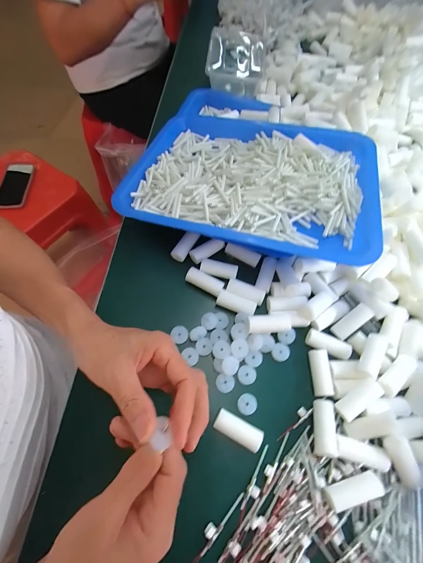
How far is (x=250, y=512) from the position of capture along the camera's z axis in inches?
9.85

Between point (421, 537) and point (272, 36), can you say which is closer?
point (421, 537)

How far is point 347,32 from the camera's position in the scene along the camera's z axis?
0.633 m

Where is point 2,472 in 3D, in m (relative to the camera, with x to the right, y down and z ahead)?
(-0.155, 0.141, 0.190)

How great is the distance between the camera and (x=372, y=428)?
0.268 meters

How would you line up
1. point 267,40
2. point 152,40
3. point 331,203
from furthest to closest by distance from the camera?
1. point 152,40
2. point 267,40
3. point 331,203

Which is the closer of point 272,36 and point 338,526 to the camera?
point 338,526

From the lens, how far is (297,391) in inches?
11.98

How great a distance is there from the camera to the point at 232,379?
299 millimetres

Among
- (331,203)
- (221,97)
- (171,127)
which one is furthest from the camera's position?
(221,97)

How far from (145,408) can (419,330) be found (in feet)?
1.066

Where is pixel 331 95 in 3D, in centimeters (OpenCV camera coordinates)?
(23.1, -35.8, 49.5)

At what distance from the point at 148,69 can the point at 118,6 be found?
0.744 ft

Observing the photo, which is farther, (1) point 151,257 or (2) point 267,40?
(2) point 267,40

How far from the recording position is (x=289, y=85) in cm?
54.5

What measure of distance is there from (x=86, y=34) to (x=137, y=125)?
37.8cm

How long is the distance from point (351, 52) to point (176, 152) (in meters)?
0.544

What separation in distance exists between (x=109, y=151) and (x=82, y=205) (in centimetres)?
17.8

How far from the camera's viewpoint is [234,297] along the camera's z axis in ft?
1.099

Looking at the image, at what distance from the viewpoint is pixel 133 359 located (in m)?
0.208

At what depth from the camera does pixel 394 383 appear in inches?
11.06

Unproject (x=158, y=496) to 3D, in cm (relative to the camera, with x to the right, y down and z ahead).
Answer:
(-3.7, 15.1, 18.0)
